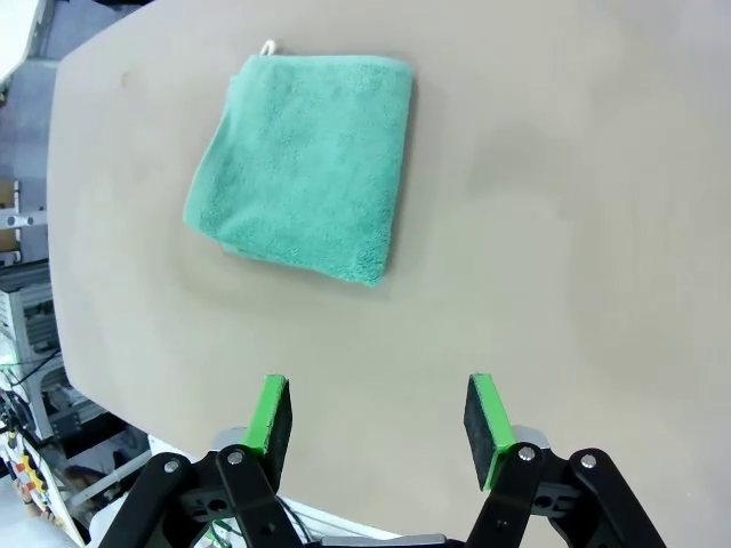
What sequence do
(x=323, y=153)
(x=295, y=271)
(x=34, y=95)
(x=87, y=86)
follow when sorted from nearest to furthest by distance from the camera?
(x=323, y=153)
(x=295, y=271)
(x=87, y=86)
(x=34, y=95)

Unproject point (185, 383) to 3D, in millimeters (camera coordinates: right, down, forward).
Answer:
(-215, 123, 453)

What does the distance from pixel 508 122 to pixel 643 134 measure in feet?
0.329

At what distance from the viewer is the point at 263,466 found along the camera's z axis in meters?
0.099

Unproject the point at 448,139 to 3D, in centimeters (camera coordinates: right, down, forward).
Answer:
(6.0, -10.3, 29.1)

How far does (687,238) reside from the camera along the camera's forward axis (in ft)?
0.754

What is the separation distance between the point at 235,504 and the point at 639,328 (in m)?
0.285

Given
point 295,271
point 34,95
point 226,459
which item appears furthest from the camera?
point 34,95

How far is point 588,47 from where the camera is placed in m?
0.236

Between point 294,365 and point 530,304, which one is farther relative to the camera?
point 294,365

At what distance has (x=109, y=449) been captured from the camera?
211.6 cm

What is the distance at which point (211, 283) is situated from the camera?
1.334 feet

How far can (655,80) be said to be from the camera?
0.220 metres

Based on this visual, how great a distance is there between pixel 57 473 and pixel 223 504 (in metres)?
2.055

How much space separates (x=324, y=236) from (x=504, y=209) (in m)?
0.140

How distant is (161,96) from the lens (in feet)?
1.325

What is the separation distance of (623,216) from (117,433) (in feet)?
8.484

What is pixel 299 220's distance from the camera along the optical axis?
33.6 centimetres

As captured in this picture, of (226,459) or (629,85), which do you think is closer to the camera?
(226,459)

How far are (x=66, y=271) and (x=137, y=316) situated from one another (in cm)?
21.4

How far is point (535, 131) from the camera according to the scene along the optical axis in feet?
0.868

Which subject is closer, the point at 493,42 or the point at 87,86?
the point at 493,42

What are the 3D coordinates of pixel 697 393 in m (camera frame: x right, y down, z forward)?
(0.253, 0.087, 0.237)
